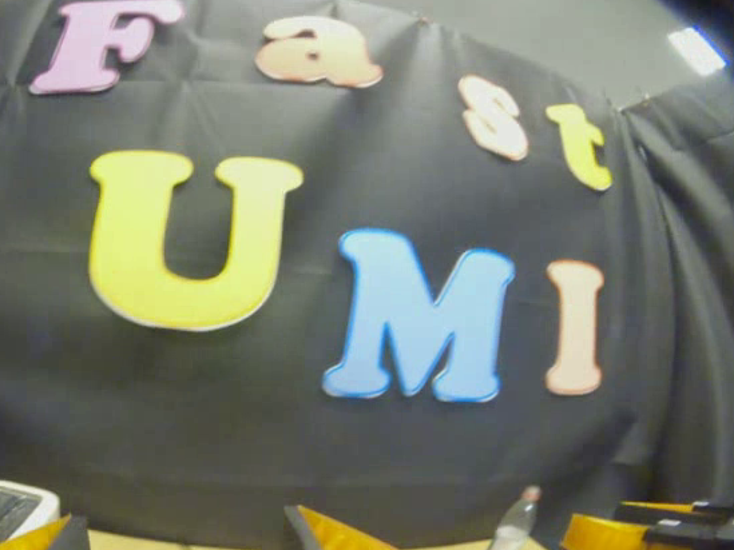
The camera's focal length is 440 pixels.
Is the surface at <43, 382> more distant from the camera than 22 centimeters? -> yep
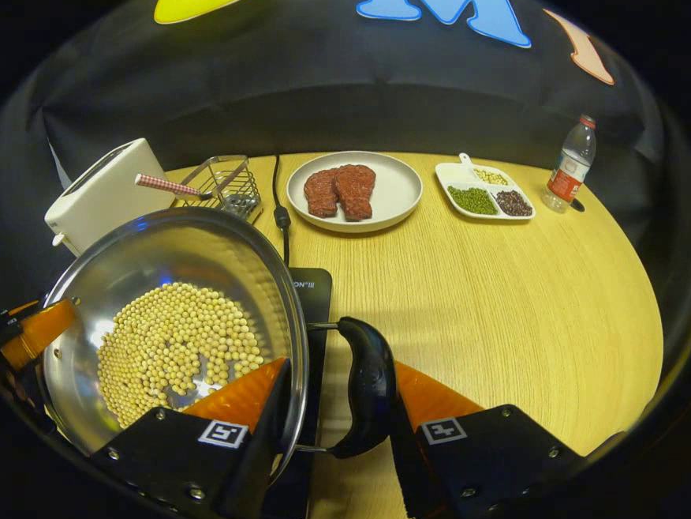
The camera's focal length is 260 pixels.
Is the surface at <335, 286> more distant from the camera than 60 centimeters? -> nope
